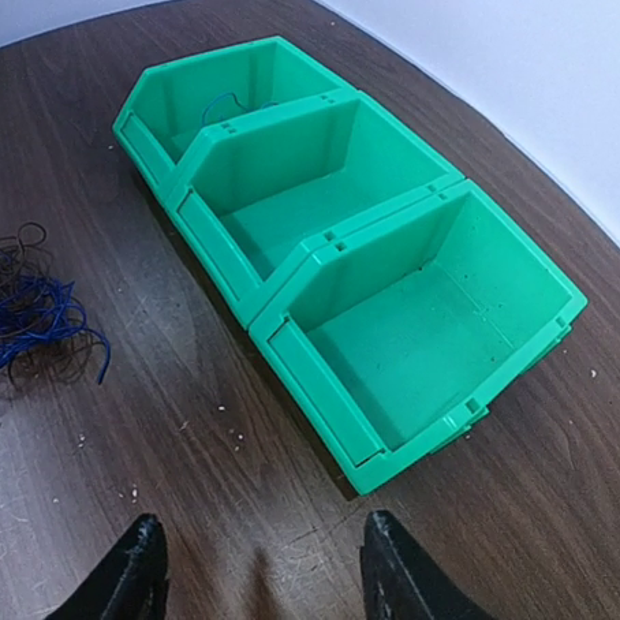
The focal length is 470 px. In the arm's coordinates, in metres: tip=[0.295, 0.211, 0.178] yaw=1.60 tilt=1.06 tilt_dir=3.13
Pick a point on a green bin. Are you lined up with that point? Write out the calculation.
Green bin: pixel (404, 325)
Going straight down, the gripper lands at: (247, 569)
Offset right in the image ≈ 0.111 m
Offset up in the image ≈ 0.158 m
Image right, in the arm's axes = (cos(yaw), sin(yaw)) = (cos(1.60), sin(1.60)) = (-0.029, 1.000)
Image up, in the arm's axes = (-sin(yaw), cos(yaw)) = (-1.000, -0.029)
Move = offset right × image right + offset up × image up = 0.111 × (-0.029, 1.000) + 0.158 × (-1.000, -0.029) = (-0.161, 0.106) m
Goal = tip + move = (0.295, 0.211) + (-0.161, 0.106) = (0.134, 0.317) m
Length of the move = √((-0.161)² + 0.106²) = 0.193 m
Lined up (within 0.02 m)? 0.193 ≥ 0.02, so no
